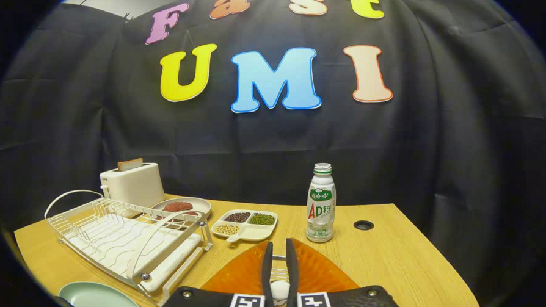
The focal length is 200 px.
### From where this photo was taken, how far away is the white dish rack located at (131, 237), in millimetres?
351

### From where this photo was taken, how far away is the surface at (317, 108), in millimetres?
713

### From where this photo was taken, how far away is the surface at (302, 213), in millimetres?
586

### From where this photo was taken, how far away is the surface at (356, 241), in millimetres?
389

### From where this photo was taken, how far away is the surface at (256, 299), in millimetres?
61

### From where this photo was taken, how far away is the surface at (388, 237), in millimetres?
382

